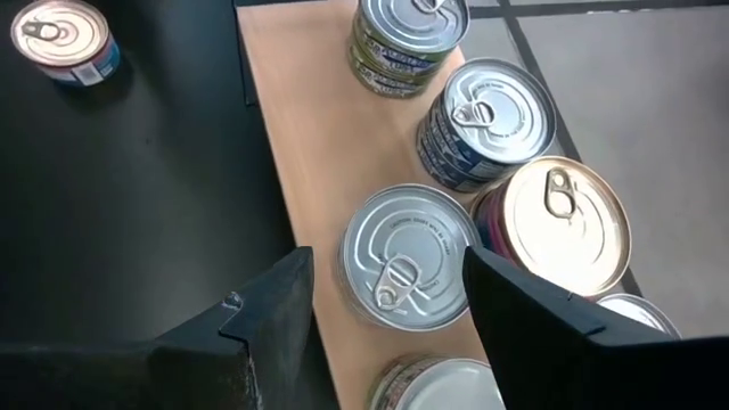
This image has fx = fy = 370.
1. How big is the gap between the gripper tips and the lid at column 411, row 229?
11.5 centimetres
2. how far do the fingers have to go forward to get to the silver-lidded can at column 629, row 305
10.3 centimetres
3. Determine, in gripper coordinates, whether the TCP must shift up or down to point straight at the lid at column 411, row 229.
down
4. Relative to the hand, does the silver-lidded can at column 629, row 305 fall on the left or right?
right
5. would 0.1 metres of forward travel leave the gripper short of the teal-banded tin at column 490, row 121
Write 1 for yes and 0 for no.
1
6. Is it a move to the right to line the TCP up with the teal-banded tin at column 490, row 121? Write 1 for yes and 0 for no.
1
